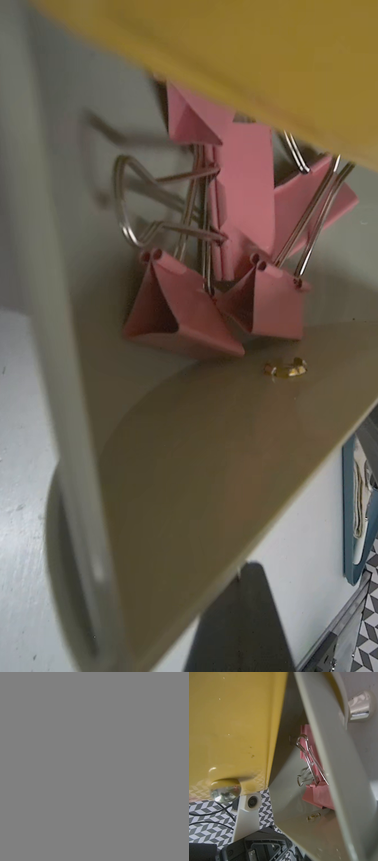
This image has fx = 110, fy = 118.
what is distance of the spot at pixel <224, 735> to the camera
1. 7.5 centimeters
2. 5.2 centimeters
3. 3.6 centimeters
4. 10.9 centimeters
2. 5.2 centimeters
Please report the distance between the lens and the spot at pixel <256, 757>.
1. 7.1 centimeters
2. 0.7 centimeters
3. 3.3 centimeters
4. 1.5 centimeters
1. 7.1 centimeters
Estimate the true distance between the spot at pixel <256, 757> and the spot at pixel <230, 771>.
1. 2.4 centimeters
2. 1.4 centimeters
1. 2.4 centimeters
What's the distance from my viewpoint to the spot at pixel <253, 679>?
1. 1.7 centimeters
2. 3.6 centimeters
2. 3.6 centimeters
How far into the scene is the spot at pixel <230, 771>, counting from the camera?
1. 4.2 centimeters
2. 8.4 centimeters
2. 8.4 centimeters
The spot at pixel <194, 730> further away than the spot at pixel <234, 838>?
1. No
2. Yes
1. No
